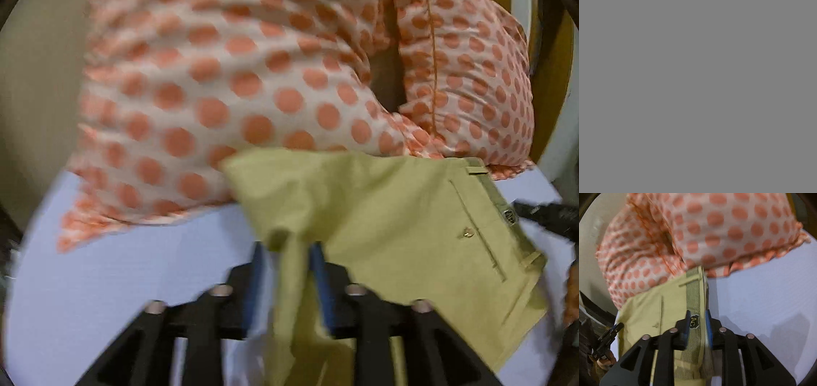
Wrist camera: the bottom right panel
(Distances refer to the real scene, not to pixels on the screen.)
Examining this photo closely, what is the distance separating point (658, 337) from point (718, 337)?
56 mm

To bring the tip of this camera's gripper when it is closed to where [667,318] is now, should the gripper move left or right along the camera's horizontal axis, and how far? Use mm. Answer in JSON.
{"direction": "left", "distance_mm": 58}

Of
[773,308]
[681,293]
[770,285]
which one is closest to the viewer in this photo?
[773,308]

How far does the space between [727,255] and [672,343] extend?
0.17 m

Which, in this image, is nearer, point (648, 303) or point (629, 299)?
point (648, 303)

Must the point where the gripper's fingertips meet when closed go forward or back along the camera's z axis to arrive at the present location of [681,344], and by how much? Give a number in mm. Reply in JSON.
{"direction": "back", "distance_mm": 64}

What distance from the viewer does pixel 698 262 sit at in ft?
0.59

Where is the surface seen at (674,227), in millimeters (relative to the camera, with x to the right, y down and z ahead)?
(-50, -135, 161)

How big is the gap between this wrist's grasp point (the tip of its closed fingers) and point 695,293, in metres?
0.04

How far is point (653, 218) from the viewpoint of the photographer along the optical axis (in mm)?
203

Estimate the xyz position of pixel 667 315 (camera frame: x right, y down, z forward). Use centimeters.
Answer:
(-5.8, 5.0, 16.6)

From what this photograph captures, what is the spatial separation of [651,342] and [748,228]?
202 millimetres

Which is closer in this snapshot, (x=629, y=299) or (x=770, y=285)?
(x=770, y=285)

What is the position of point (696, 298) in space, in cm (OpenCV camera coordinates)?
(-0.3, 1.4, 15.2)

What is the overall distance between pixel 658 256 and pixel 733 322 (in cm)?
30.6

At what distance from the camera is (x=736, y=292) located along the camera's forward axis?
15.3 centimetres

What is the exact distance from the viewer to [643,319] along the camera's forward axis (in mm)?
200

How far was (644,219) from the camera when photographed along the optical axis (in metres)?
0.20

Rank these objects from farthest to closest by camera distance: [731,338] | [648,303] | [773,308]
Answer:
[648,303]
[773,308]
[731,338]

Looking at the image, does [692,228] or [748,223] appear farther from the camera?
[692,228]

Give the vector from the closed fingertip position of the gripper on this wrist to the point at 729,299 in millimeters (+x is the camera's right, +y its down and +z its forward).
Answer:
(53, -20, 24)

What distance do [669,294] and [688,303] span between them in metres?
0.06

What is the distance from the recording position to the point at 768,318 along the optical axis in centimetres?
9.9

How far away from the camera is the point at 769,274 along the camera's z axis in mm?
131

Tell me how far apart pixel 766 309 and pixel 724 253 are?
4.79 inches

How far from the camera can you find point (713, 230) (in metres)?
0.13

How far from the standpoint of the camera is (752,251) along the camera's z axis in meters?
0.14
